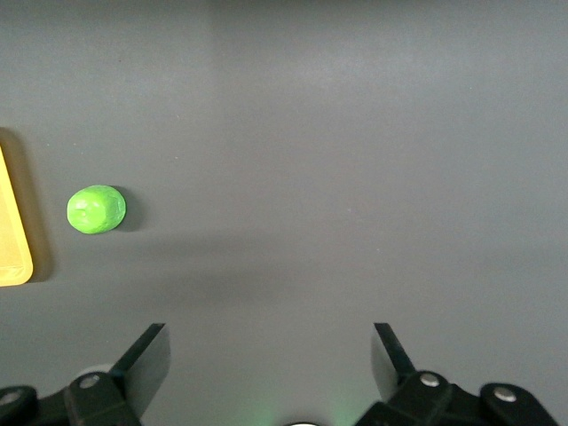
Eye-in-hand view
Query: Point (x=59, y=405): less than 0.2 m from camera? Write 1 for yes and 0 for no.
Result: 1
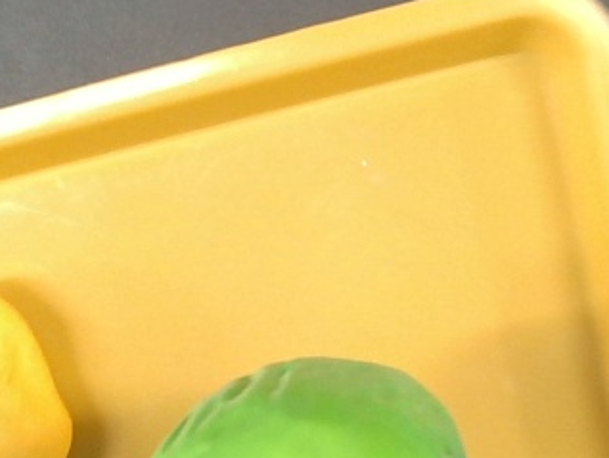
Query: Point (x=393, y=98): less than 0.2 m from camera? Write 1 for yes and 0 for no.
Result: 0
